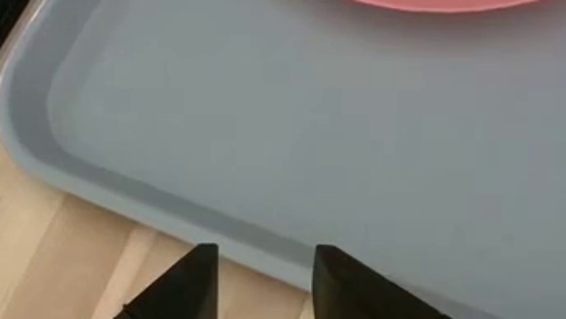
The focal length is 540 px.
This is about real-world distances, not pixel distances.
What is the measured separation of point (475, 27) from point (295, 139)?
0.366 ft

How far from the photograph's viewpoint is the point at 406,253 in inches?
10.17

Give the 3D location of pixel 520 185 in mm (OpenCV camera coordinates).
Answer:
(108, 13, 262)

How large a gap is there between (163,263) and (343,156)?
108 millimetres

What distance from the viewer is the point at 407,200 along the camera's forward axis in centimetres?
26.7

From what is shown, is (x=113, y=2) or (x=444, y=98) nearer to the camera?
(x=444, y=98)

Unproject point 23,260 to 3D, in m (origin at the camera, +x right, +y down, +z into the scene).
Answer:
(-0.146, 0.057, 0.284)

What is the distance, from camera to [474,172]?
268 millimetres

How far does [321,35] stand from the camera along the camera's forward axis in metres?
0.31

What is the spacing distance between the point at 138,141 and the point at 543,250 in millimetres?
210

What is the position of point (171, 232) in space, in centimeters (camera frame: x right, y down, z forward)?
(-5.5, 3.5, 25.5)

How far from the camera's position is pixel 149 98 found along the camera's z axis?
0.31 metres

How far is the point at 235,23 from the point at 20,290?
0.20 meters

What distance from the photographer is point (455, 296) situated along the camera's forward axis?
24.9 cm

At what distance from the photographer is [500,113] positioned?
27.7 centimetres

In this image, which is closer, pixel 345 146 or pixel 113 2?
pixel 345 146

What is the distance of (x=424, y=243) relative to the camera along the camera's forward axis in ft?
0.85

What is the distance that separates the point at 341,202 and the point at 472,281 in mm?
69

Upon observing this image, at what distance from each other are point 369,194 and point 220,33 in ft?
0.43

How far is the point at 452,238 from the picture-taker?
10.14 inches
